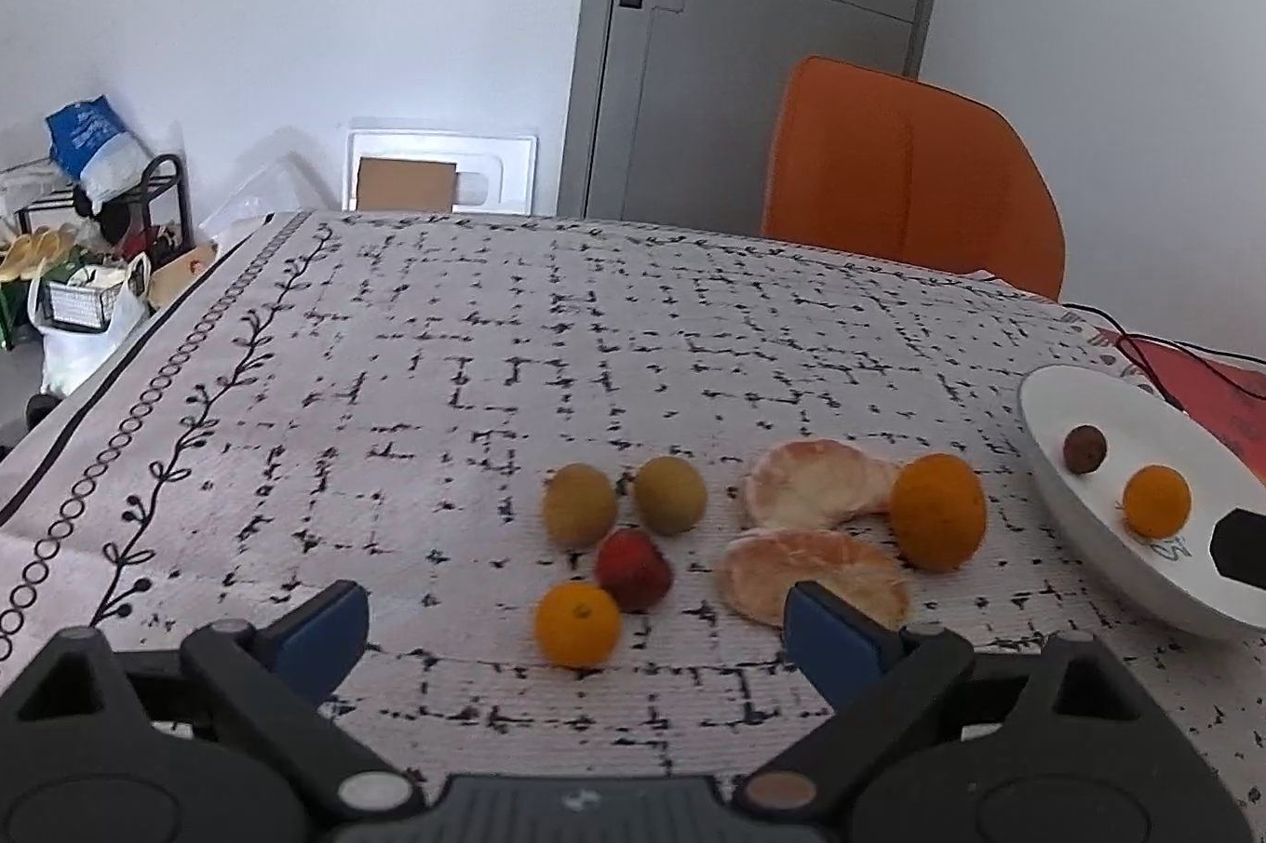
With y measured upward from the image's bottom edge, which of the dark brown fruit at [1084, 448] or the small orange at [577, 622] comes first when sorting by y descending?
the dark brown fruit
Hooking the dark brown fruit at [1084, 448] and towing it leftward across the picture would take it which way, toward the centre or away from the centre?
toward the centre
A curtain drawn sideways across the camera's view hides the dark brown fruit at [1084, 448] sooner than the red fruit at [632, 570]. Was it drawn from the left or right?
right
